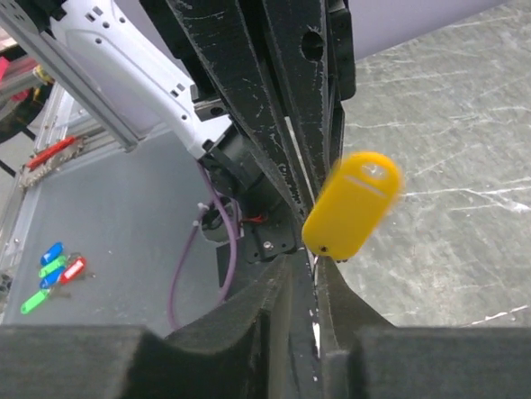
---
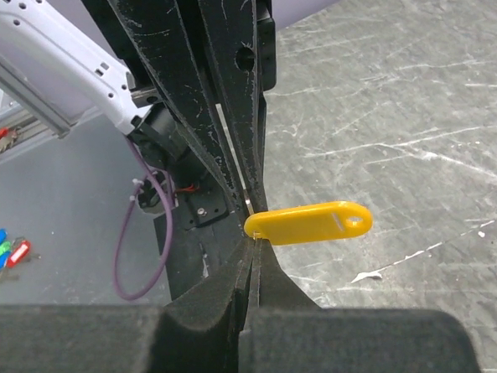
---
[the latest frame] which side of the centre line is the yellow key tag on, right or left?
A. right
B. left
A.
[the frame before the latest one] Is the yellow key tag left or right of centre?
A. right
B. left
A.
